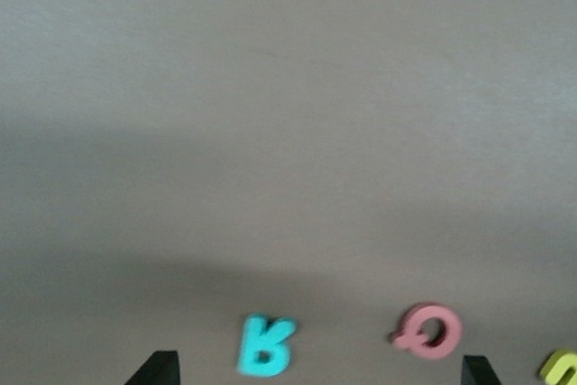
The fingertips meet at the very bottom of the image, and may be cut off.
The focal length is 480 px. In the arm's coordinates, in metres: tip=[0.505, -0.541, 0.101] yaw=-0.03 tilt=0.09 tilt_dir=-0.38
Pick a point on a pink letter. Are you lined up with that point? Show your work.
Pink letter: at (409, 339)
Spot straight below the gripper: (316, 285)
Offset right in the image ~ 0.052 m
Offset up in the image ~ -0.032 m
Image right, in the arm's axes = (cos(yaw), sin(yaw)) = (cos(-0.03), sin(-0.03)) = (1.000, -0.030)
Image up, in the arm's axes = (-sin(yaw), cos(yaw)) = (0.030, 1.000)
Move = offset right * image right + offset up * image up = 0.052 * (1.000, -0.030) + (-0.032) * (0.030, 1.000) = (0.051, -0.034) m
Goal = tip + move = (0.505, -0.541) + (0.051, -0.034) = (0.556, -0.575) m
Distance to move = sqrt(0.051**2 + (-0.034)**2) = 0.061 m
Lined up (within 0.02 m)? 0.061 >= 0.02, so no
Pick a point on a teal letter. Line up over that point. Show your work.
Teal letter: at (264, 358)
Spot straight below the gripper: (316, 285)
Offset right in the image ~ -0.031 m
Offset up in the image ~ -0.041 m
Image right, in the arm's axes = (cos(yaw), sin(yaw)) = (cos(-0.03), sin(-0.03)) = (1.000, -0.030)
Image up, in the arm's axes = (-sin(yaw), cos(yaw)) = (0.030, 1.000)
Move = offset right * image right + offset up * image up = -0.031 * (1.000, -0.030) + (-0.041) * (0.030, 1.000) = (-0.032, -0.040) m
Goal = tip + move = (0.505, -0.541) + (-0.032, -0.040) = (0.473, -0.581) m
Distance to move = sqrt((-0.032)**2 + (-0.040)**2) = 0.051 m
Already lined up (within 0.02 m)? 0.051 >= 0.02, so no
